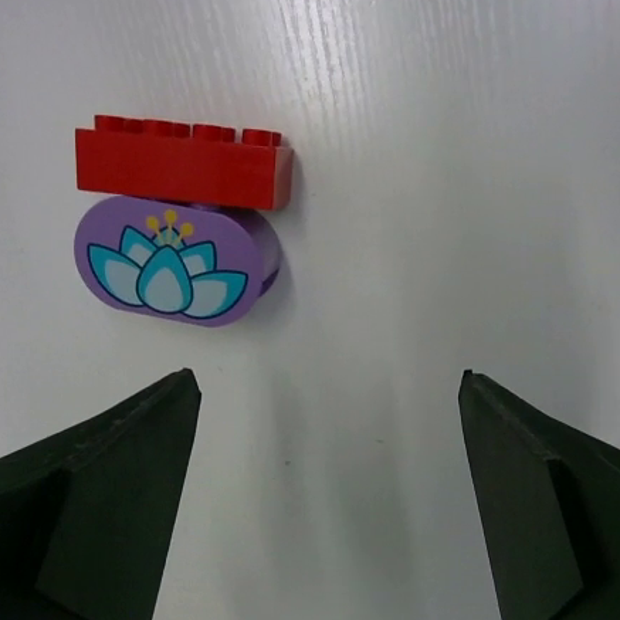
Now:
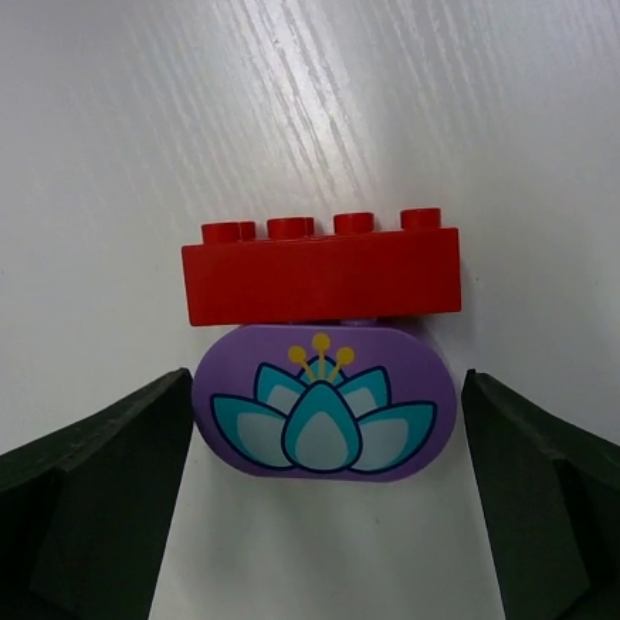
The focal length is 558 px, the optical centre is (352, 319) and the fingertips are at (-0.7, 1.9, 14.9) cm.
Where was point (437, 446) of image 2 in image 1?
[246, 305]
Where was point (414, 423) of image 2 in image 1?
[231, 286]
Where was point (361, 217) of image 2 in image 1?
[212, 129]
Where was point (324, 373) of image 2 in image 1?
[170, 240]
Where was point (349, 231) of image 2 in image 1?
[200, 138]
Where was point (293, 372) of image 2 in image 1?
[148, 235]
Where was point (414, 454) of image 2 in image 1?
[230, 309]
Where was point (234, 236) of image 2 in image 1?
[119, 127]
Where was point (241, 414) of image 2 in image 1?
[108, 261]
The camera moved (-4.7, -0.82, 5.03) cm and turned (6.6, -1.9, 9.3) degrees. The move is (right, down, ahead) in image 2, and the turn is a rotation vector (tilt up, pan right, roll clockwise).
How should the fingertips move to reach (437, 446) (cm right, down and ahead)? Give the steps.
In image 1: (246, 305)
Lens distortion: small
Corrected for the turn = (246, 305) rotated by (-6.6, 1.9, -9.3) degrees = (269, 385)
Parallax in x = 269 - 437 = -168 px
Pixels from centre = 269 - 352 = -83 px
Depth = (focal length * move right - pixels from centre * move ahead) / parallax = (558 * (-4.7) - (-83) * 5.03) / (-168) = (-2622.6 - (-417.49)) / (-168) = -2205.11 / (-168) = 13.1 cm
Right of the camera = (x - centre x) * depth / focal length = (437 - 352) * 13.1 / 558 = 2.0 cm
Down from the camera = (y - centre y) * depth / focal length = (446 - 319) * 13.1 / 558 = 3.0 cm
From the fingertips = (right, down, depth) - fingertips = (2.0, 3.0, 13.1) - (-0.7, 1.9, 14.9) = (2.7, 1.1, -1.8) cm
Between the fingers? maybe
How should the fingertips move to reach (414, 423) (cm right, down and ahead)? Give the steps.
In image 1: (231, 286)
Lens distortion: small
Corrected for the turn = (231, 286) rotated by (-6.6, 1.9, -9.3) degrees = (251, 368)
Parallax in x = 251 - 414 = -163 px
Pixels from centre = 251 - 352 = -101 px
Depth = (focal length * move right - pixels from centre * move ahead) / parallax = (558 * (-4.7) - (-101) * 5.03) / (-163) = (-2622.6 - (-508.03)) / (-163) = -2114.57 / (-163) = 13.0 cm
Right of the camera = (x - centre x) * depth / focal length = (414 - 352) * 13.0 / 558 = 1.4 cm
Down from the camera = (y - centre y) * depth / focal length = (423 - 319) * 13.0 / 558 = 2.4 cm
From the fingertips = (right, down, depth) - fingertips = (1.4, 2.4, 13.0) - (-0.7, 1.9, 14.9) = (2.1, 0.5, -1.9) cm
Between the fingers? maybe
